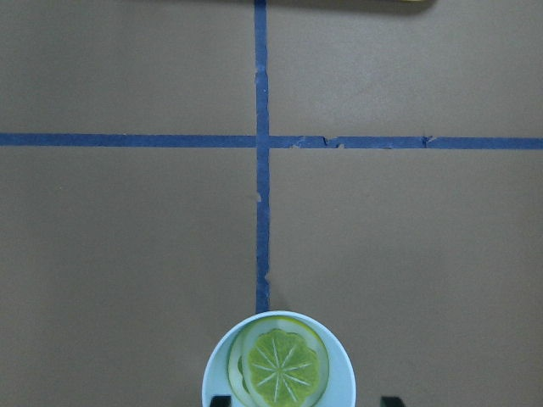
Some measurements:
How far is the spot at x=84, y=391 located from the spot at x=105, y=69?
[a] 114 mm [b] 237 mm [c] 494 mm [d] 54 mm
[b] 237 mm
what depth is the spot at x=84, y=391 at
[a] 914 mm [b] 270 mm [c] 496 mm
[b] 270 mm
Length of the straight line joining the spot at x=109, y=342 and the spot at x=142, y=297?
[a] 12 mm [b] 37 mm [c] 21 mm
[b] 37 mm
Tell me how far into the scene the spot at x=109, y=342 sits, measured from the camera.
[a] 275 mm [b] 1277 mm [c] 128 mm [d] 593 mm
[a] 275 mm
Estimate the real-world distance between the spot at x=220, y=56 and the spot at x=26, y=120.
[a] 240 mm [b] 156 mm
[b] 156 mm
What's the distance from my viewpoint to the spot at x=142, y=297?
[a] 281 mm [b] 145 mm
[a] 281 mm
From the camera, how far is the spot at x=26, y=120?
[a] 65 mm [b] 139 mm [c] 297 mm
[c] 297 mm
